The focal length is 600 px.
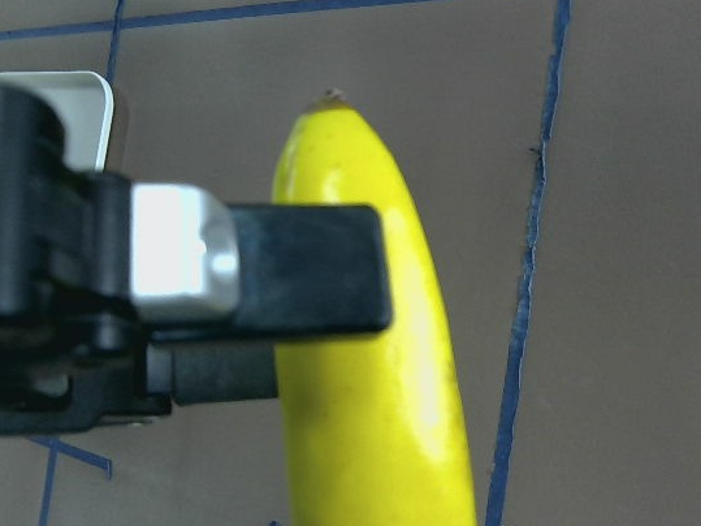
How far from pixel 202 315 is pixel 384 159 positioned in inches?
2.61

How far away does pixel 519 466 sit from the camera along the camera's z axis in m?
0.375

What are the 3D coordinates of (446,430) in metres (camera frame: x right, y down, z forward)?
(0.020, 0.034, 0.125)

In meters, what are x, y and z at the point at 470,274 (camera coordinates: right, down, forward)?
(0.078, 0.007, 0.397)

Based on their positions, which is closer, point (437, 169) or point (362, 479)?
point (362, 479)

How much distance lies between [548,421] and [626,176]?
15.4 centimetres

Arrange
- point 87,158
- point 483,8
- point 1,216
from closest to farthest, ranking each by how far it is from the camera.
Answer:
point 1,216, point 483,8, point 87,158

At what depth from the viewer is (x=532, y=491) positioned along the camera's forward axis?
0.370m

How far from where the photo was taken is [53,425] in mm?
146

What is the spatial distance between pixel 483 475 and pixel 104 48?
49.6 centimetres

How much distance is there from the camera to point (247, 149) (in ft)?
1.578

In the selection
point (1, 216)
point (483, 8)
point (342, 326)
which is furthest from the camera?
point (483, 8)

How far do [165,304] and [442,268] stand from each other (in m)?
0.328

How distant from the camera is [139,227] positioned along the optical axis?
0.090 metres

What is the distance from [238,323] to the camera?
0.320 ft

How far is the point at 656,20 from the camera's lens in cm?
36.0

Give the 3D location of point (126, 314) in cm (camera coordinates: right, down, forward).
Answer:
(-3.4, 0.8, 9.0)

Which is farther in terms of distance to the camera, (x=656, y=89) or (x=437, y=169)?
(x=437, y=169)

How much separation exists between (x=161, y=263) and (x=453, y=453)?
0.072m

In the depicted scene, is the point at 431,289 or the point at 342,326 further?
the point at 431,289

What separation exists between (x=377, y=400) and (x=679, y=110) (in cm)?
31.7

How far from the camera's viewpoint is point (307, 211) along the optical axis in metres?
0.104

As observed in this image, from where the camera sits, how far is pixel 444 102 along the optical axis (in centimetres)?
41.3
